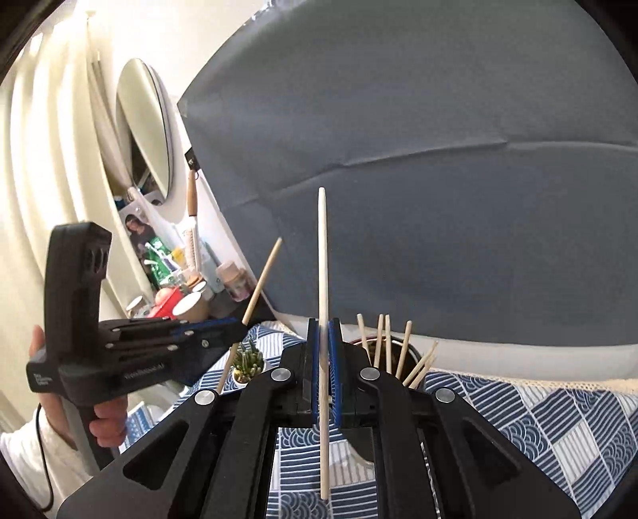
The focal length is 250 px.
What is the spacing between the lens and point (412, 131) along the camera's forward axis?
229mm

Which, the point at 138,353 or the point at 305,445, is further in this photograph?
the point at 305,445

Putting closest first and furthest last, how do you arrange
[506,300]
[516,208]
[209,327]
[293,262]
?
[209,327]
[516,208]
[506,300]
[293,262]

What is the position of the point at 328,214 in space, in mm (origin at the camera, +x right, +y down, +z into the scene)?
(16, -79, 370)

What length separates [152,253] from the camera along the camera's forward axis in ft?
2.915

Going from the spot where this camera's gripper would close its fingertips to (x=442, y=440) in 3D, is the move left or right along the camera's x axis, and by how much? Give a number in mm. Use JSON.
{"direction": "right", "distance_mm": 34}

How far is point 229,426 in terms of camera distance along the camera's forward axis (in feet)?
0.204

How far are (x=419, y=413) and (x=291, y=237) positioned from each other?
0.412 metres

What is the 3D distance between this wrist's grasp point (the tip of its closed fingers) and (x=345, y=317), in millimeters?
382

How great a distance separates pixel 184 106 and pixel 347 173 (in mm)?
443

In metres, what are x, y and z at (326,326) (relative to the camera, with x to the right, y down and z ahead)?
(0.004, 0.029, 0.117)

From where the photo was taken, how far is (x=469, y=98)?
16.9 cm

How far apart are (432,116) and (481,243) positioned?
0.159m

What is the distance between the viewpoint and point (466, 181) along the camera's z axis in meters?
0.224

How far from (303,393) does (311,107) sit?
0.328 metres

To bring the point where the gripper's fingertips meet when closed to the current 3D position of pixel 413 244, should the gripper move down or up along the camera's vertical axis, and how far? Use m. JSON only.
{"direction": "up", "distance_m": 0.066}

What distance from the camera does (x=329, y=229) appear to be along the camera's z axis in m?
0.387

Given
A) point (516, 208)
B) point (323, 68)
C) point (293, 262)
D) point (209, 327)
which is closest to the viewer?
point (209, 327)

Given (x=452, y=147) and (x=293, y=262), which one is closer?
(x=452, y=147)

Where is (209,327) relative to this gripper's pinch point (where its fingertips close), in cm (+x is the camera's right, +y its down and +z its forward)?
(-8.4, 0.9, 4.0)

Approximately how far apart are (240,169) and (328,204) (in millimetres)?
202

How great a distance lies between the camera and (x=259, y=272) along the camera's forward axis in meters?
0.609

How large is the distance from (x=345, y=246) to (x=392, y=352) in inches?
7.78

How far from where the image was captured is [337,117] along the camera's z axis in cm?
27.0

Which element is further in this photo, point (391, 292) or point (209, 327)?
point (391, 292)

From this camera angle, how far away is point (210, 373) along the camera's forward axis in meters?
0.511

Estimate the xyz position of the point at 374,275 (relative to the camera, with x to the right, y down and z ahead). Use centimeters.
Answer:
(9.1, 1.4, 38.7)
